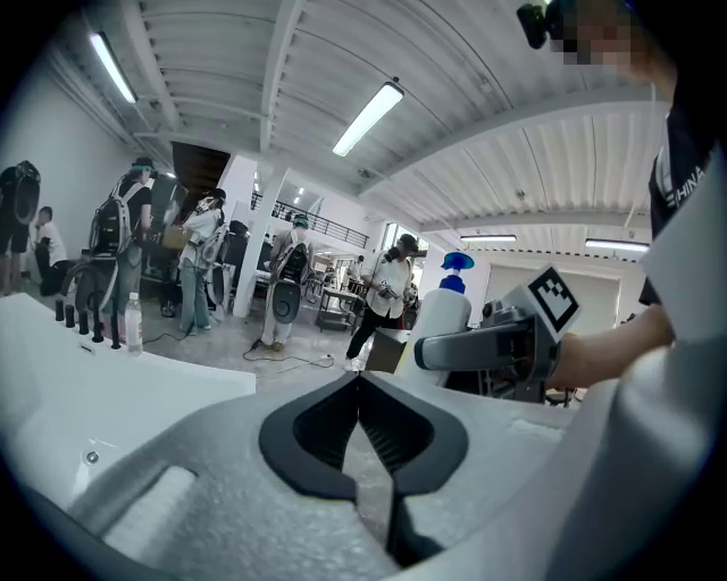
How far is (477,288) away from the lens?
14.325 ft

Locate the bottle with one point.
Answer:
[437, 322]

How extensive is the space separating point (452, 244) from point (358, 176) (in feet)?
10.804

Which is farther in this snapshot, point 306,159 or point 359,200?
point 359,200

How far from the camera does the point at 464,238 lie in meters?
3.442

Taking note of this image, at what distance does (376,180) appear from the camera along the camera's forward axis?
8.672 feet

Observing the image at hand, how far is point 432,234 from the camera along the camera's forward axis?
13.726 ft

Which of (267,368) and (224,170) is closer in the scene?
(267,368)

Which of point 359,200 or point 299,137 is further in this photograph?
point 359,200

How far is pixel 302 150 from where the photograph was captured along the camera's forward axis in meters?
2.260

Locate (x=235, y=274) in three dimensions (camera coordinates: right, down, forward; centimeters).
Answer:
(-211.3, -25.4, 250.5)

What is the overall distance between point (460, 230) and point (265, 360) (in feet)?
14.212

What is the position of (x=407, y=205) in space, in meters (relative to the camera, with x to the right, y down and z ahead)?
(0.965, -1.777, 3.387)

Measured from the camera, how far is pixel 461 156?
1650mm

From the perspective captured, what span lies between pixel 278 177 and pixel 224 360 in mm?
2757

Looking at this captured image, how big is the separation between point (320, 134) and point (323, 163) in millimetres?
716

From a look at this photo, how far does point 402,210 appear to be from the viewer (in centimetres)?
365.4

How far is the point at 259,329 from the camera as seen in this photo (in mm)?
2259
